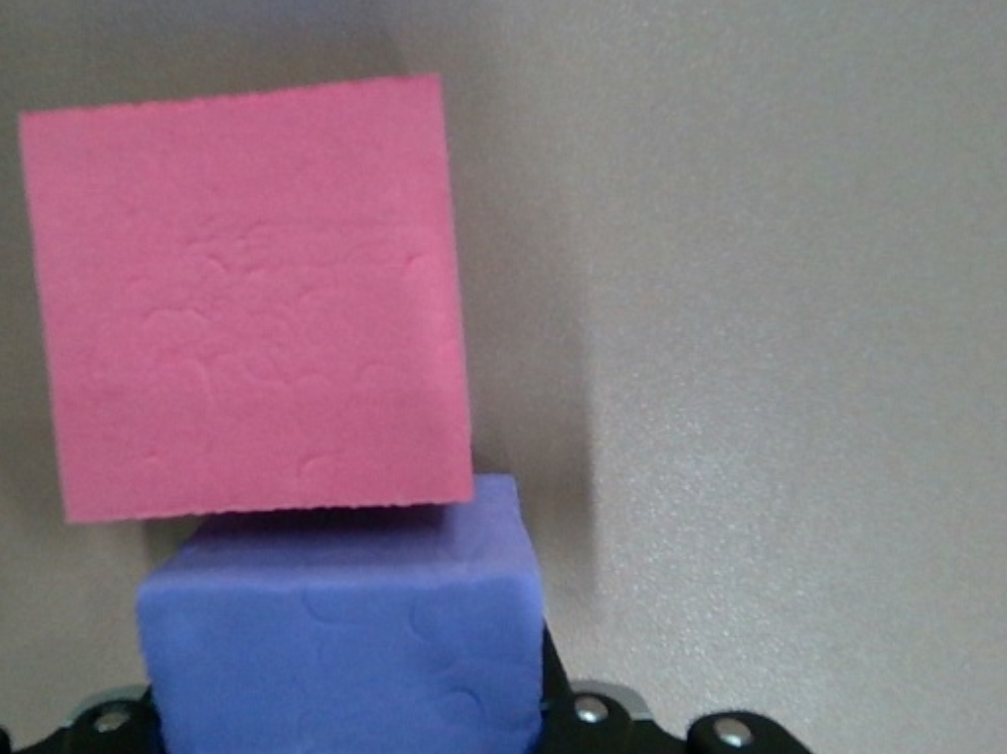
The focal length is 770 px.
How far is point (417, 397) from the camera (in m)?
0.107
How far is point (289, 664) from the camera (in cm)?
10.6
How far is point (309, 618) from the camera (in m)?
0.105
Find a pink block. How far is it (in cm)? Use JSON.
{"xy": [249, 273], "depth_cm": 10.7}
